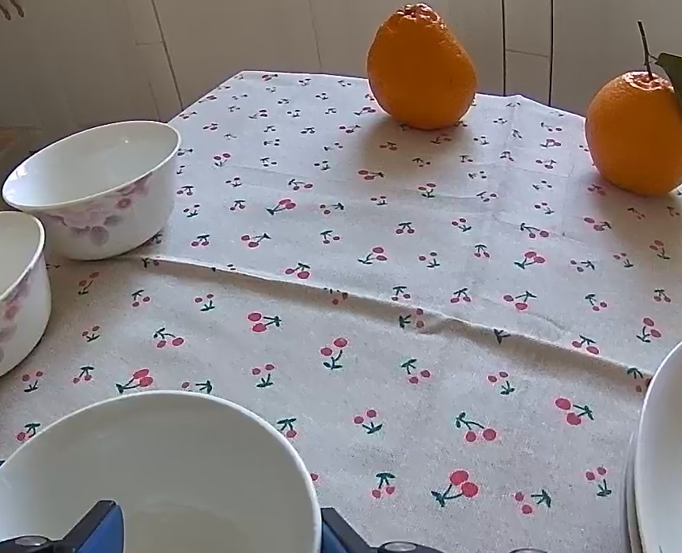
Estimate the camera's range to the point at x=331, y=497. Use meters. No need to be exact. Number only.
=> 0.21
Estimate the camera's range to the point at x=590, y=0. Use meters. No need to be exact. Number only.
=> 0.86
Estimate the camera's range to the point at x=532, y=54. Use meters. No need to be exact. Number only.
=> 0.97
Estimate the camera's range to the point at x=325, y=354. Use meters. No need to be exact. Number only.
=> 0.27
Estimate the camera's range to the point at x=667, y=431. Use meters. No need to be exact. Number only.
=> 0.19
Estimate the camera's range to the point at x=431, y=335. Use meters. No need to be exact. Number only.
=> 0.27
